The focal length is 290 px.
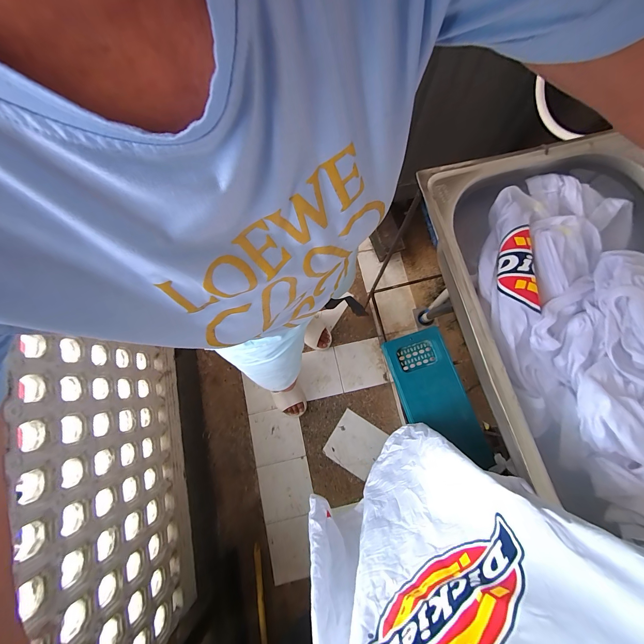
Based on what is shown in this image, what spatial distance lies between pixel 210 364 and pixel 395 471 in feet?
2.707

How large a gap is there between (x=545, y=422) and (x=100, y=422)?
3.066ft

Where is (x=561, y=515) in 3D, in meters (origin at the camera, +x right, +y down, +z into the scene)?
(0.234, 0.189, 0.282)

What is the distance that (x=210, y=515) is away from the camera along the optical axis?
1034 millimetres

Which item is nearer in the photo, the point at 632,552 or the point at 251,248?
the point at 251,248

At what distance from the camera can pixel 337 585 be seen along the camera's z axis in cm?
47.1

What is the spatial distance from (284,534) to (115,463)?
65.2cm

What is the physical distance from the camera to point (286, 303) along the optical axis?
9.72 inches

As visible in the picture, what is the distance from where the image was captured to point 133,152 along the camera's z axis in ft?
0.395

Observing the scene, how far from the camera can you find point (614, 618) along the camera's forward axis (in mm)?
220

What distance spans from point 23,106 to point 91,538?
0.857m

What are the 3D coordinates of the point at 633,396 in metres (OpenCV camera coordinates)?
(0.428, 0.102, 0.396)

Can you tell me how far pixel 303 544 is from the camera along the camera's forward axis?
1.048m

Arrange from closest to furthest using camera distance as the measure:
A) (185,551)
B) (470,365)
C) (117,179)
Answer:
(117,179)
(185,551)
(470,365)

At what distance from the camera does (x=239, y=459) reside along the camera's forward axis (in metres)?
1.138

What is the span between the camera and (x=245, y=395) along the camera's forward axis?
3.854ft

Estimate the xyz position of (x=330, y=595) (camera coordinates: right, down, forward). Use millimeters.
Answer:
(12, 418, 442)

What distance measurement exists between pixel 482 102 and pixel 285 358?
40.05 inches

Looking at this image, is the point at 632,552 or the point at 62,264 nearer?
the point at 62,264

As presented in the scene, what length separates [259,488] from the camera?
109.7 centimetres

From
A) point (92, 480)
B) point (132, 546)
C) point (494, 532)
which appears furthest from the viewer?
point (132, 546)

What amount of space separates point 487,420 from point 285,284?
1245mm

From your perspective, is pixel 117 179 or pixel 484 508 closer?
pixel 117 179
